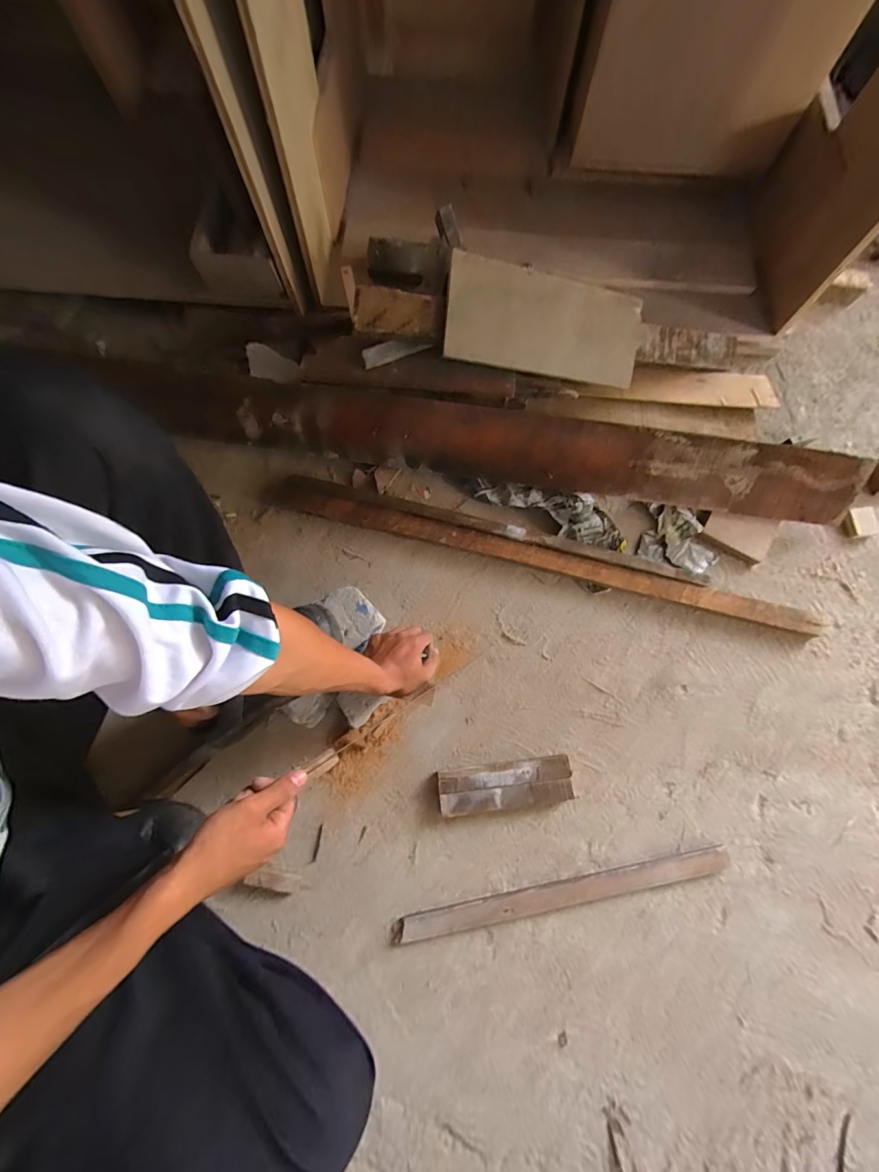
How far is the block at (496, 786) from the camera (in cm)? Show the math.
Edges: (437, 798), (571, 778)
Physical size ≈ 21.1 cm
Size in pixels = √((571 - 437)² + (798 - 778)²) = 135 px
Focal length ≈ 400 px
Distance = focal length × physical size / size in pixels = 400 × 21.1 / 135 = 62.5 cm
